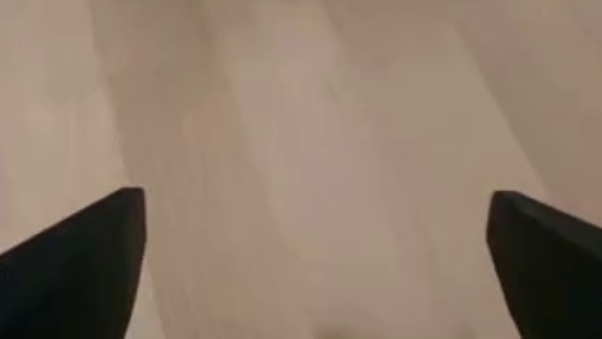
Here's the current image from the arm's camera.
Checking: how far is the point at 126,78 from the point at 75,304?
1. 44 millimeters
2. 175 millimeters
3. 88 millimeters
2

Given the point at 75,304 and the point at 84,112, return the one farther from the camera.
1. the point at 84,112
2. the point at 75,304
1

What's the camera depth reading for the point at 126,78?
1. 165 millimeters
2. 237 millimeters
2

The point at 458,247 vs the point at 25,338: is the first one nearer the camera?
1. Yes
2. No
2

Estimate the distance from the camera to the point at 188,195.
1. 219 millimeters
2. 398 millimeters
1

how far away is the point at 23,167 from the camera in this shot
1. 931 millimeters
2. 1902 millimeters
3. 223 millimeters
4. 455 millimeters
3

